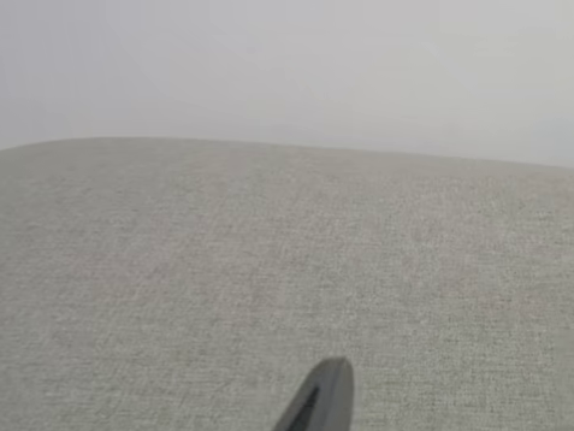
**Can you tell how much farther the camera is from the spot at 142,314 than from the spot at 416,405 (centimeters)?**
6.8 cm

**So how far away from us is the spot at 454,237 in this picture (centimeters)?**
30.5 cm

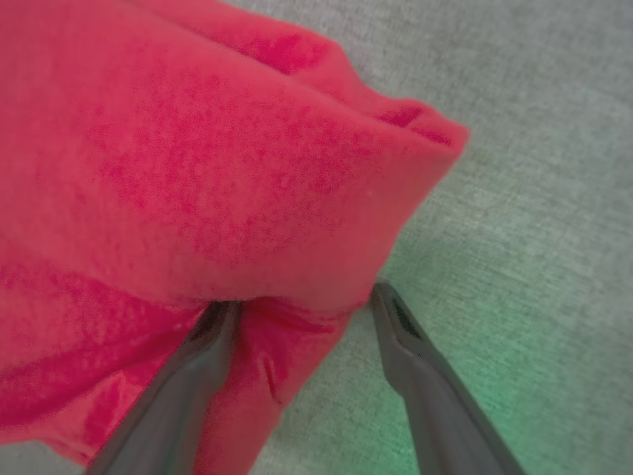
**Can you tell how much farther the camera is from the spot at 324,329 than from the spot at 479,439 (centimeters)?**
3.4 cm

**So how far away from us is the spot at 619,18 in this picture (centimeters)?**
8.8 cm

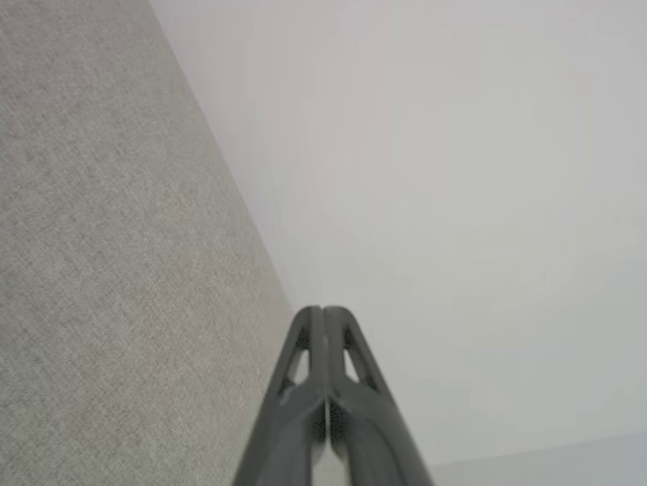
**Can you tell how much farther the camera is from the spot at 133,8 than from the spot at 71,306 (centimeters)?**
14.5 cm

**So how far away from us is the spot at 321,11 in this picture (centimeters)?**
53.0 cm

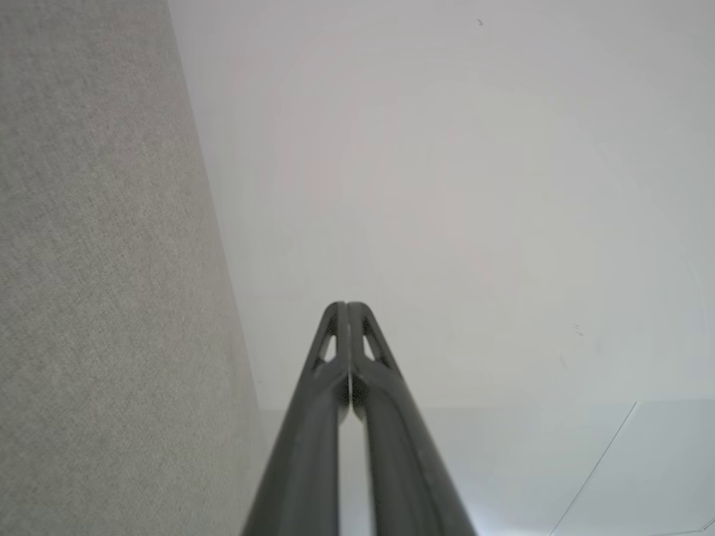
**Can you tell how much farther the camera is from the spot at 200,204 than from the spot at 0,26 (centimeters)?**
21.1 cm

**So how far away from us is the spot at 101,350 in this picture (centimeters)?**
20.4 cm

